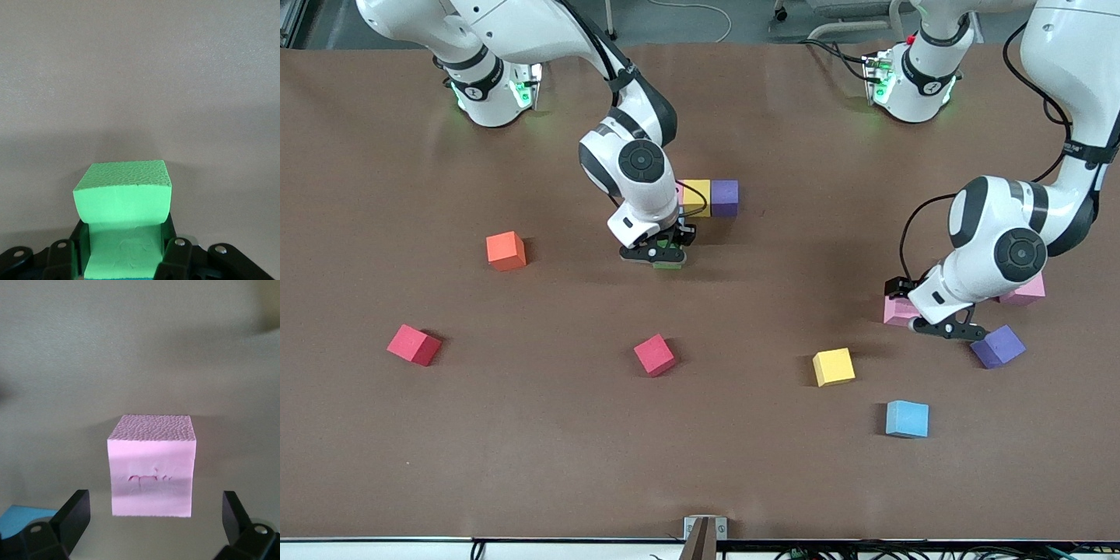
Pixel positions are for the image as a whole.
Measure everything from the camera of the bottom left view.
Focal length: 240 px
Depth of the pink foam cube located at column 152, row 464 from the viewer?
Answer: 6.6 in.
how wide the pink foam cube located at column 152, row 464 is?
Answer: 2.3 in.
